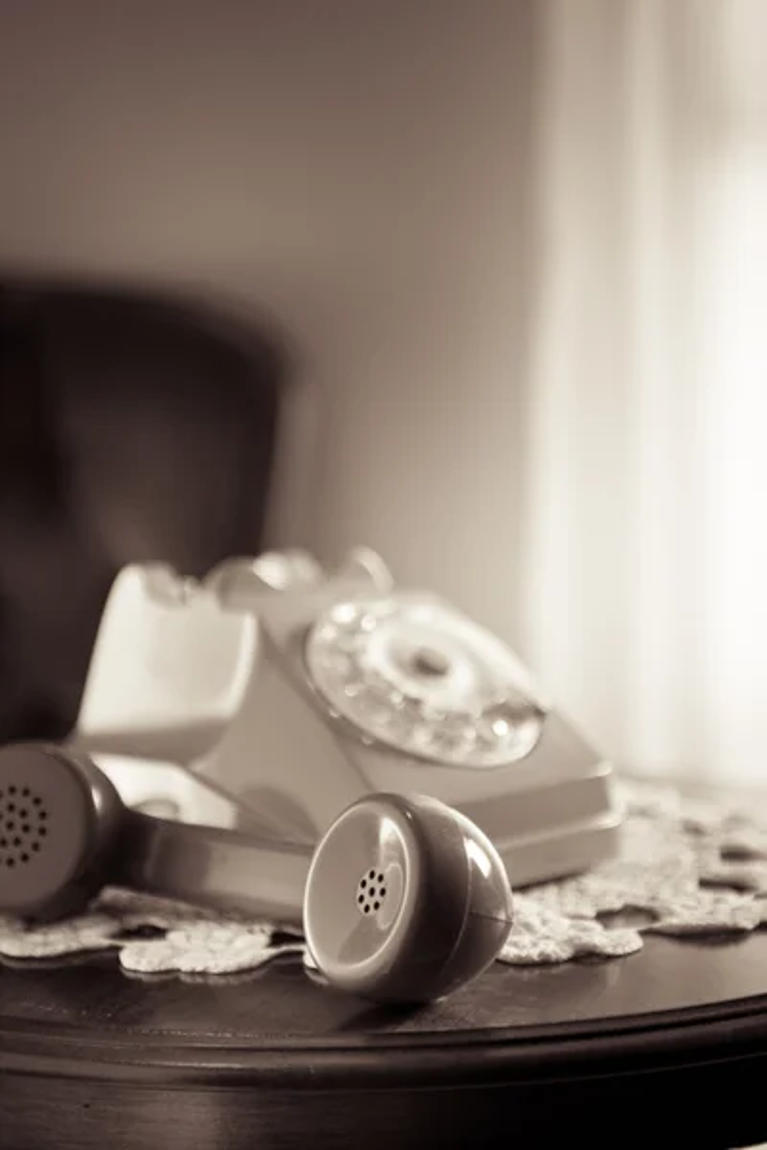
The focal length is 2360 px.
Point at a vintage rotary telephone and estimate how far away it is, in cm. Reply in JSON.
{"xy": [340, 706], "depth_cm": 96.0}
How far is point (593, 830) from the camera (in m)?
0.961
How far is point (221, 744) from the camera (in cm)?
94.6
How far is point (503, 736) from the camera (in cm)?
98.3
